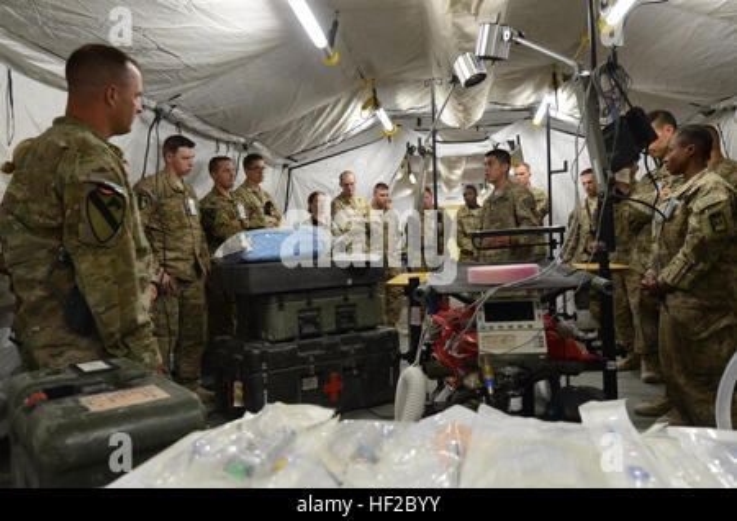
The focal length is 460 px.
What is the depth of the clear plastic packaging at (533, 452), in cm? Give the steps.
Endpoints: (460, 476), (605, 476)
Physical size ≈ 20.5 cm
Size in the image = 605 - 460 = 145 px
Depth = focal length · physical size / size in the image = 460 · 20.5 / 145 = 65.0 cm
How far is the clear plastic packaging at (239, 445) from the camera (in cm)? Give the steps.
Endpoints: (147, 485), (330, 409)
Physical size ≈ 28.9 cm
Size in the image = √((330 - 147)² + (485 - 409)²) = 198 px
Depth = focal length · physical size / size in the image = 460 · 28.9 / 198 = 67.1 cm
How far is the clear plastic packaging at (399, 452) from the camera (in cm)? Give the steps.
Endpoints: (325, 447), (467, 447)
Physical size ≈ 21.7 cm
Size in the image = 467 - 325 = 142 px
Depth = focal length · physical size / size in the image = 460 · 21.7 / 142 = 70.3 cm
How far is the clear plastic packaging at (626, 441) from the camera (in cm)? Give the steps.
Endpoints: (596, 401), (640, 488)
Physical size ≈ 13.9 cm
Size in the image = √((640 - 596)² + (488 - 401)²) = 97 px
Depth = focal length · physical size / size in the image = 460 · 13.9 / 97 = 65.9 cm
